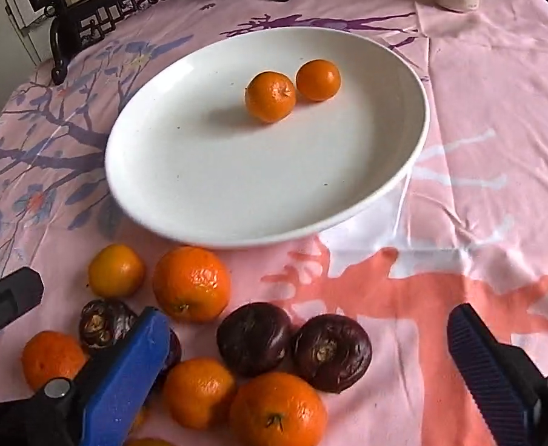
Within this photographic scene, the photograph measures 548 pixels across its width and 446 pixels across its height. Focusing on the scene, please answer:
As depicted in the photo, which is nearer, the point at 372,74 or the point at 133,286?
the point at 133,286

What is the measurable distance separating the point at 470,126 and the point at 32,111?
1.860ft

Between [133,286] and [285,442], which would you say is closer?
[285,442]

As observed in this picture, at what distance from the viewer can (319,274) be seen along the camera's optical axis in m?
0.221

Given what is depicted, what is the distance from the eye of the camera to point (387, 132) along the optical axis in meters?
0.263

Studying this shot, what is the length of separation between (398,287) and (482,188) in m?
0.097

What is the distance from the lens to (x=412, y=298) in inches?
7.81

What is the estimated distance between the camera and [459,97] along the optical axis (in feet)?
0.932

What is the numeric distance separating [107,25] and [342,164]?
20.06 inches

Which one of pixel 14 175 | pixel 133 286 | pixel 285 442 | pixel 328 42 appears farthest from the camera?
pixel 14 175

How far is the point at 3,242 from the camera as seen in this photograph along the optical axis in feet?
0.977

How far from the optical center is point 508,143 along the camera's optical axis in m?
0.245

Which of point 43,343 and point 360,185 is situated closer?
point 43,343

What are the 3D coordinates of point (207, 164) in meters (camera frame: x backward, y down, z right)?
(-0.287, -0.045, -0.053)

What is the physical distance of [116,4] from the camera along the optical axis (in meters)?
0.488

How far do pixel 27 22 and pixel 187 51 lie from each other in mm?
1297

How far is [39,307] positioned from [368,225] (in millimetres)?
255

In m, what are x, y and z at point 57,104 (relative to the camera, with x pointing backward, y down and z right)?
(-0.442, -0.160, -0.309)

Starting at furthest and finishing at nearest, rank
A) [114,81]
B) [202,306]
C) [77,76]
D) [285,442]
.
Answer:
[77,76] > [114,81] > [202,306] > [285,442]

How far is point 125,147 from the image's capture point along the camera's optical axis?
28.9cm

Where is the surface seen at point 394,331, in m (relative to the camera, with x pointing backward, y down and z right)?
(-0.191, 0.060, 0.065)

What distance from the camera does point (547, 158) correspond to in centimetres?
22.7

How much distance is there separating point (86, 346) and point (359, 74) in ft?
0.992
